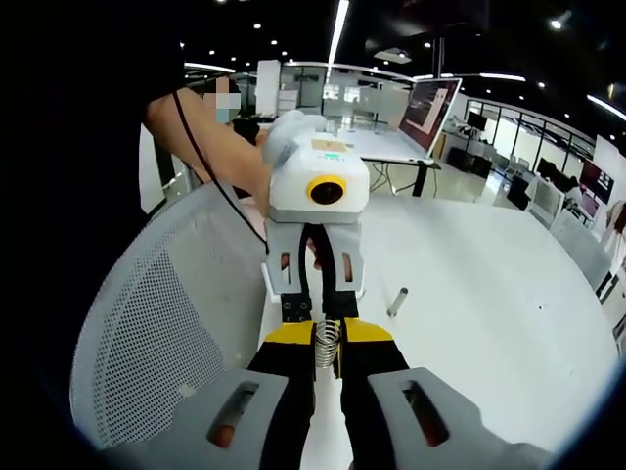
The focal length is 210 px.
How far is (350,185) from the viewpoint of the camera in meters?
0.13

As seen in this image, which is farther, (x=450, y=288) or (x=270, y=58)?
(x=270, y=58)

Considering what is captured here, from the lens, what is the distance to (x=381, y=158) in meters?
0.48

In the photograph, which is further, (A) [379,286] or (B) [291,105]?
(B) [291,105]

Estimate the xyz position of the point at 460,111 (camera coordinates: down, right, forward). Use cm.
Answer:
(-329.8, 378.1, 398.9)

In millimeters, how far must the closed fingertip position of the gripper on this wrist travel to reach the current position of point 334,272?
47

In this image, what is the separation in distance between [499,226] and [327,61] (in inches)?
223.57

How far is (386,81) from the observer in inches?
162.22

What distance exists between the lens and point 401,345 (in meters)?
0.24

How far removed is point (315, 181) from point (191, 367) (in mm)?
224

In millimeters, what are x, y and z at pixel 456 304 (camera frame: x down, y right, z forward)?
(127, 238, 294)

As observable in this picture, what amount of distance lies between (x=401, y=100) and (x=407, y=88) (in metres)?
0.43

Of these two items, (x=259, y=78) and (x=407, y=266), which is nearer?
(x=407, y=266)

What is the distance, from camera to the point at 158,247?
0.552ft

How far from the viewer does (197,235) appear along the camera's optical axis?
22.3cm

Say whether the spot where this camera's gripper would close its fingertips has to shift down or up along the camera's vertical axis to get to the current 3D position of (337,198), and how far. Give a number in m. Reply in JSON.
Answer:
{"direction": "up", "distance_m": 0.085}

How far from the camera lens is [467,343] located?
0.752ft

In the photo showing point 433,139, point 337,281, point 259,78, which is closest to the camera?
point 337,281

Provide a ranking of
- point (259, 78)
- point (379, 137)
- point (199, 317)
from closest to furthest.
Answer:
point (199, 317) < point (379, 137) < point (259, 78)

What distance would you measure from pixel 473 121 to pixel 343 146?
521.4cm

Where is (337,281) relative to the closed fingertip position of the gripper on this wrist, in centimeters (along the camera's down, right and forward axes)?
(-2.4, 0.9, 3.1)

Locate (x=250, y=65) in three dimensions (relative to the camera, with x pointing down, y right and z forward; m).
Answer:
(-4.451, -1.885, 3.952)

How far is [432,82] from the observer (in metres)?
0.45

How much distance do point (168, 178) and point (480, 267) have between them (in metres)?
2.96

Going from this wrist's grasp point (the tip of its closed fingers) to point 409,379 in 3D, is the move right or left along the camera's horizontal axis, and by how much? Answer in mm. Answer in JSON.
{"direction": "right", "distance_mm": 24}

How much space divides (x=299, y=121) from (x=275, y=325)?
248 millimetres

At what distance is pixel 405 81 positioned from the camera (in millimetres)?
4039
